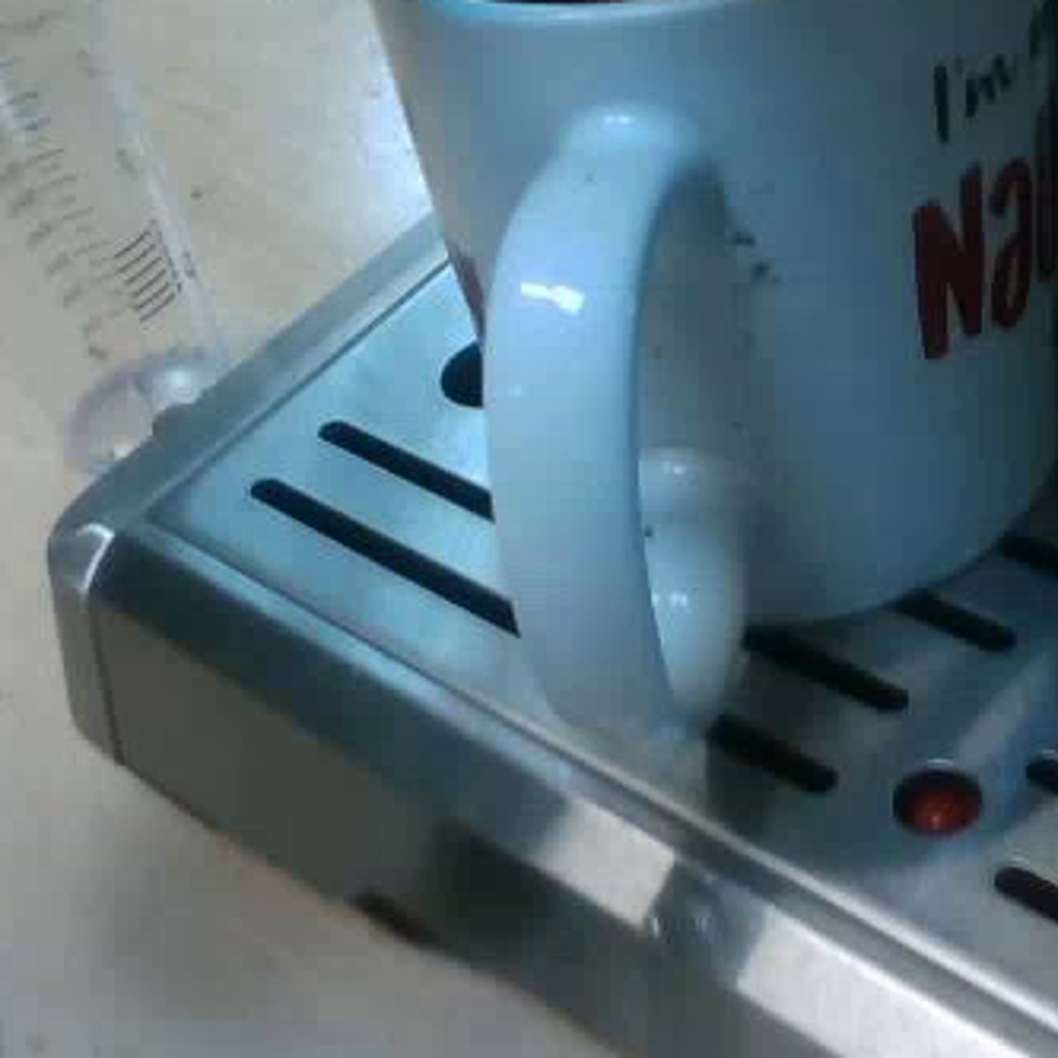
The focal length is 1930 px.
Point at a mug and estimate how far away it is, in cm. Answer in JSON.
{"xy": [722, 52], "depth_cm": 20.3}
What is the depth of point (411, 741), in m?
0.270
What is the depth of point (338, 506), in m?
0.303
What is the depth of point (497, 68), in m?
0.212
